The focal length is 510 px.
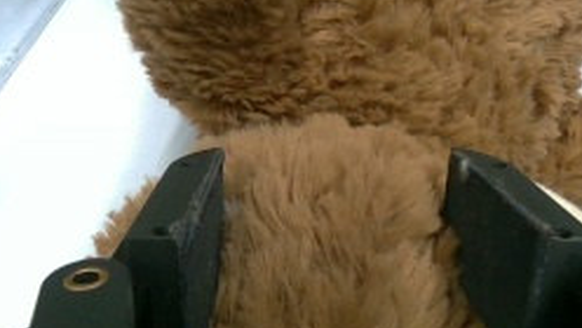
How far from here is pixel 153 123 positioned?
243mm

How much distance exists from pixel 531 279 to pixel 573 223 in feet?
0.04

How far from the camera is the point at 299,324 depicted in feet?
0.29

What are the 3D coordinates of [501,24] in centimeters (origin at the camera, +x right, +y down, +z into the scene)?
(6.7, -4.5, 16.1)

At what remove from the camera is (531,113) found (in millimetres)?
163

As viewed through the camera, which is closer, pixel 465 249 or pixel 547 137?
pixel 465 249

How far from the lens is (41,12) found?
0.29 meters

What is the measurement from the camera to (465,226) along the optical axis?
0.09 m

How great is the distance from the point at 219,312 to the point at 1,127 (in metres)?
0.21

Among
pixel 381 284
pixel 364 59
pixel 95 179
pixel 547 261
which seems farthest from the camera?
pixel 95 179

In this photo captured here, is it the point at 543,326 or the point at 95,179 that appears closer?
the point at 543,326

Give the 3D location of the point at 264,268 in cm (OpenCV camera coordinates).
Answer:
(-0.5, 1.9, 9.4)

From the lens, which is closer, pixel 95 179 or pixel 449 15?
pixel 449 15

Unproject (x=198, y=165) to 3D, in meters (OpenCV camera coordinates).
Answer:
(-0.017, 0.000, 0.096)

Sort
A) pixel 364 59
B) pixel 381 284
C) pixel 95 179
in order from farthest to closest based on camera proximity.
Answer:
1. pixel 95 179
2. pixel 364 59
3. pixel 381 284

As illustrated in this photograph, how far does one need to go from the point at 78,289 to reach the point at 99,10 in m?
0.26

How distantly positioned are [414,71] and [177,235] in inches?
4.07

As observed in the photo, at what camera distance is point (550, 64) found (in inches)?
6.58

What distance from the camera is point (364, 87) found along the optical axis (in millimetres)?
152

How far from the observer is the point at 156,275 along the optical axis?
71 mm

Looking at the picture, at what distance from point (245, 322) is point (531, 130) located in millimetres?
118

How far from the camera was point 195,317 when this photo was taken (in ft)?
0.26

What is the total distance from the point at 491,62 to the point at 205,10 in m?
0.09
